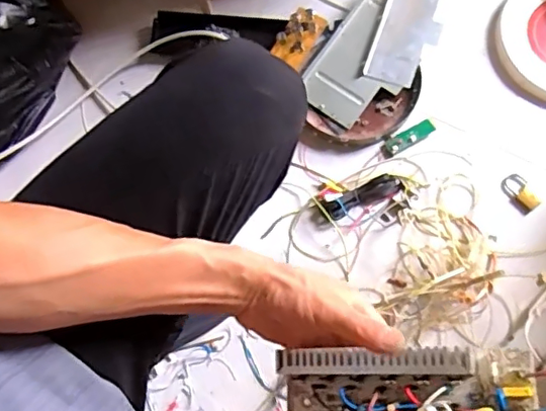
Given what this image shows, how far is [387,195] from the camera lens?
85.0cm

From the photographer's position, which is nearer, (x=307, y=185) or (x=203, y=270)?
(x=203, y=270)

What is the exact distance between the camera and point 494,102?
89.7cm

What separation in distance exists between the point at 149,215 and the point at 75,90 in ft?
1.768

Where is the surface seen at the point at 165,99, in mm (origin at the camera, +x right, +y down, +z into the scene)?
(-87, -86, 471)

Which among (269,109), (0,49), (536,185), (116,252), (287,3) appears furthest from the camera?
(287,3)

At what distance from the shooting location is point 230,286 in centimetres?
44.9

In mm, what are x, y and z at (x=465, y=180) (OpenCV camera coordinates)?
(285, -37, 863)

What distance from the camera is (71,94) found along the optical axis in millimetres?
906

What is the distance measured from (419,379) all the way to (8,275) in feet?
0.990

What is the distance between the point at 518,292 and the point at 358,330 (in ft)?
1.552

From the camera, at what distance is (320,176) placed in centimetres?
86.9

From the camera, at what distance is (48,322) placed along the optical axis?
0.407 metres

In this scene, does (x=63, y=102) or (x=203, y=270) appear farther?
(x=63, y=102)

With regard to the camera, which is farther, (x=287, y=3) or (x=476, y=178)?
(x=287, y=3)

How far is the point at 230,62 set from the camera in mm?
468

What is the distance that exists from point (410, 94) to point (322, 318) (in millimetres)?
549

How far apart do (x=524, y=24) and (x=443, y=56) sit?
14.7 cm

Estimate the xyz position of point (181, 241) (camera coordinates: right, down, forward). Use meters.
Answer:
(-0.070, 0.027, 0.442)

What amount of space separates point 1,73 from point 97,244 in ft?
1.665

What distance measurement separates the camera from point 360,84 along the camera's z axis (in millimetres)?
894

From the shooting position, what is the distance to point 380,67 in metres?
0.887

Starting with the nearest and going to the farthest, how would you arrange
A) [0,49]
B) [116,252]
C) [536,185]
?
[116,252]
[0,49]
[536,185]
